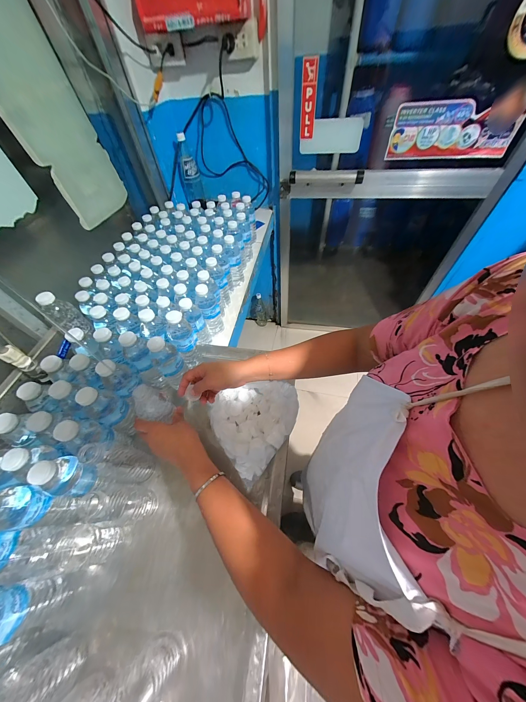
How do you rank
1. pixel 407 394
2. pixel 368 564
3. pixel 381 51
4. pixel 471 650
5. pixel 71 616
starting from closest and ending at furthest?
pixel 471 650, pixel 368 564, pixel 407 394, pixel 71 616, pixel 381 51

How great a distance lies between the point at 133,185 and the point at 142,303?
0.784 metres

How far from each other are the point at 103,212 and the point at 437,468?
969 millimetres

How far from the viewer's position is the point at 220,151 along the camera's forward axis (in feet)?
3.256

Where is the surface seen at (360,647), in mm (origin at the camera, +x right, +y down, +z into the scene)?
(72, 217, 169)

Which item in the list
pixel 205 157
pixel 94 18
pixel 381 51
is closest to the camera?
pixel 94 18

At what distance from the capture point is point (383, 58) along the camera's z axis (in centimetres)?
136.1

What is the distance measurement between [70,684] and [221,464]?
1.195ft

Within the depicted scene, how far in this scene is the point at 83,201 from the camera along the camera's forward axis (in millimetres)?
657

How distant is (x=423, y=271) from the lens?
6.174 ft

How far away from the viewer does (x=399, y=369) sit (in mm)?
273

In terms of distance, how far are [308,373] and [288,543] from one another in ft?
0.838

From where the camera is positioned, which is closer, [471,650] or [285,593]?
[471,650]

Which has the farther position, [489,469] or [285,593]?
[285,593]

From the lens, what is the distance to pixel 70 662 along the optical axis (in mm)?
333

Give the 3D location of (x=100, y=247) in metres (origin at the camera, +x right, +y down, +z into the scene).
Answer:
(-0.504, -0.323, 0.718)

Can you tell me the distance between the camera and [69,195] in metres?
0.623

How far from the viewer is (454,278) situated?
1232 millimetres

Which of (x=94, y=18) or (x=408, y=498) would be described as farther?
(x=94, y=18)

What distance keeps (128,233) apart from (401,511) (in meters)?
0.966

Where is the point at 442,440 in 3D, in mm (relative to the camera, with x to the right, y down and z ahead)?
(141, 70, 181)

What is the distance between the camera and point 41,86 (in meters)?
0.528

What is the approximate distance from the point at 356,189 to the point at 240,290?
2.181 feet
